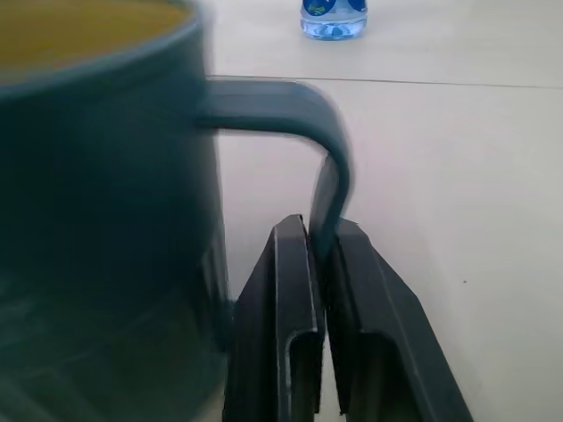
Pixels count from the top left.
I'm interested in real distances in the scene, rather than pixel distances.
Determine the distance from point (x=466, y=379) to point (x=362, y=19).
32.9 cm.
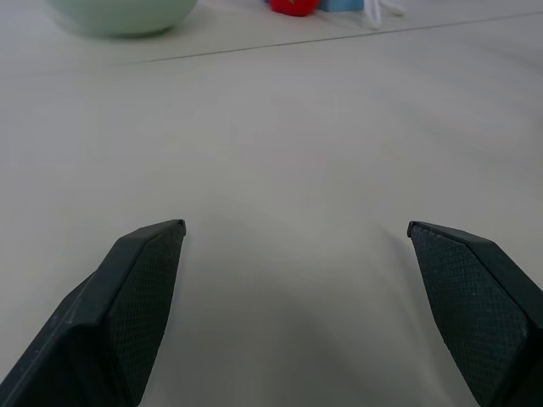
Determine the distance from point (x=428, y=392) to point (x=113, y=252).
8.6 cm.
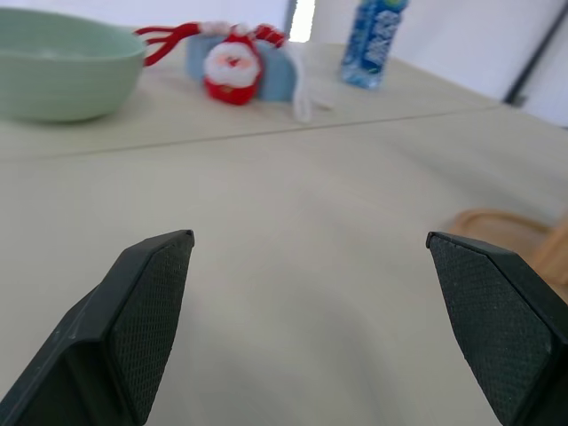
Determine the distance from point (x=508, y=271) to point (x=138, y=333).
7.4 cm.
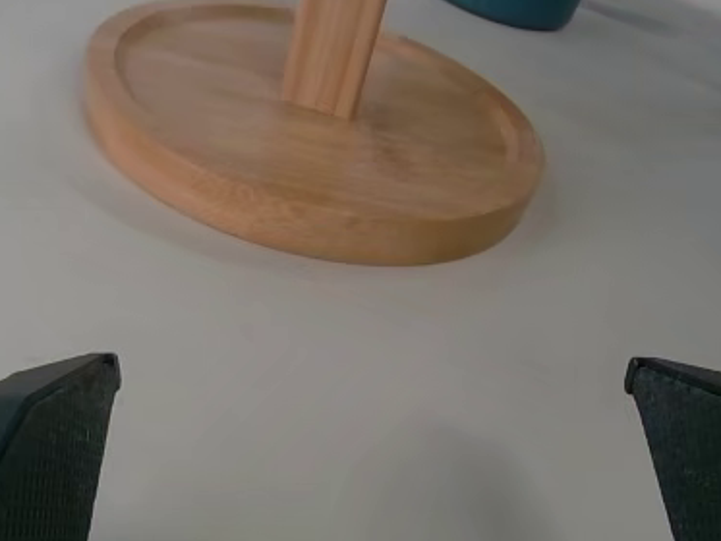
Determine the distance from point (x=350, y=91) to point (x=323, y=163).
2.9 cm.
